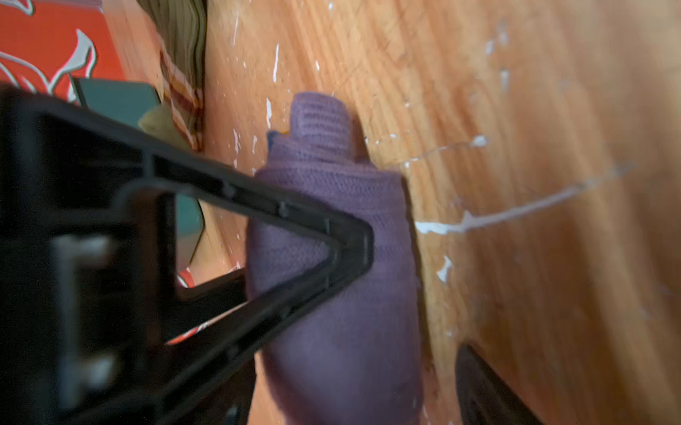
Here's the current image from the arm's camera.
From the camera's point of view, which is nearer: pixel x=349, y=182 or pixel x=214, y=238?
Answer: pixel x=349, y=182
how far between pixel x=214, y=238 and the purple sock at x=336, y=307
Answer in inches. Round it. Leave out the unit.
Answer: 12
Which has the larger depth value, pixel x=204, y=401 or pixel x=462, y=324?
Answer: pixel x=462, y=324
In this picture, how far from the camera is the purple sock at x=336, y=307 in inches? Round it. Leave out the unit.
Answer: 3
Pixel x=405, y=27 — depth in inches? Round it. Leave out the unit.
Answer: 3
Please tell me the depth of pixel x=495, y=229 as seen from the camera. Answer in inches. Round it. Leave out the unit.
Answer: 3
